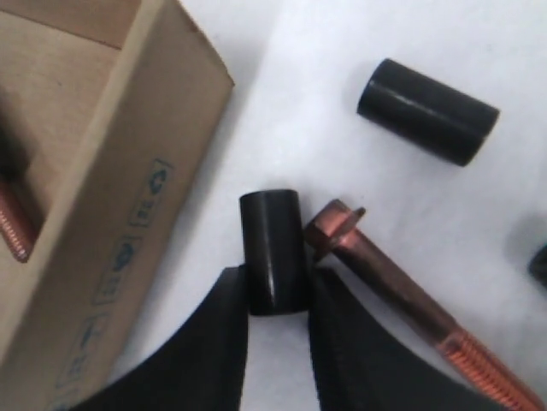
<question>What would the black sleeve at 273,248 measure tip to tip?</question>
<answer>approximately 3.1 cm</answer>
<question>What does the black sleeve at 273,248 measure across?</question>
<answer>approximately 1.6 cm</answer>
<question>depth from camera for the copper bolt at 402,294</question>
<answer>approximately 10.4 cm</answer>
